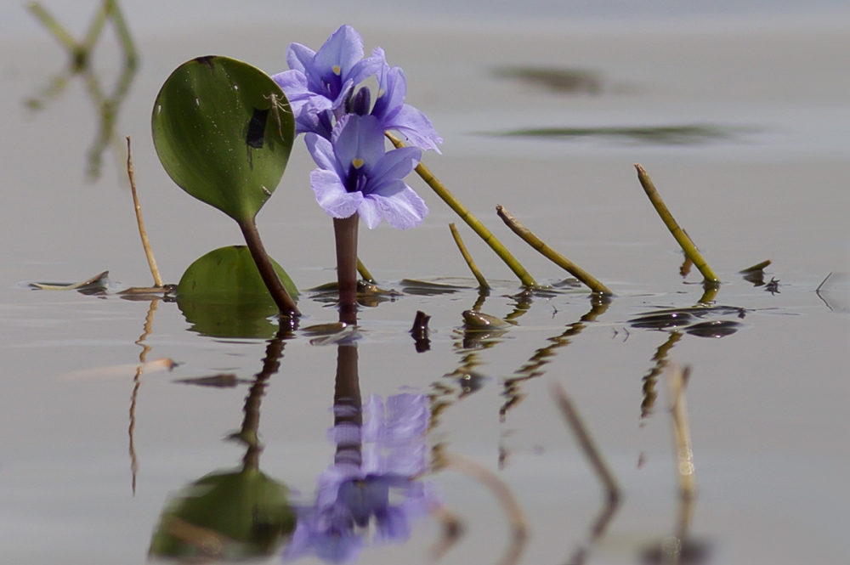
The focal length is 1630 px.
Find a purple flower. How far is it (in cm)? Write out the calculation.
Location: (338, 83)
Edge pixels: (287, 61), (442, 139)
Size in the image = sqrt((442 - 287)**2 + (139 - 61)**2) = 174 px
True size ~ 8.0 cm
Distance = focal length * true size / size in the image = 1630 * 8.0 / 174 = 74.9 cm
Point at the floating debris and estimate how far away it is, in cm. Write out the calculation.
Location: (79, 286)
Edge pixels: (29, 287), (110, 283)
Size in the image = sqrt((110 - 29)**2 + (287 - 283)**2) = 81 px
True size ~ 4.3 cm
Distance = focal length * true size / size in the image = 1630 * 4.3 / 81 = 86.5 cm
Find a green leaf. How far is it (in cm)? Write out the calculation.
Location: (223, 133)
Edge pixels: (194, 59), (255, 213)
Size in the image = sqrt((255 - 194)**2 + (213 - 59)**2) = 166 px
True size ~ 7.7 cm
Distance = focal length * true size / size in the image = 1630 * 7.7 / 166 = 75.6 cm
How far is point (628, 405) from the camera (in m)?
0.650
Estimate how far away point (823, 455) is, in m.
0.598
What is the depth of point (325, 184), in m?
0.733
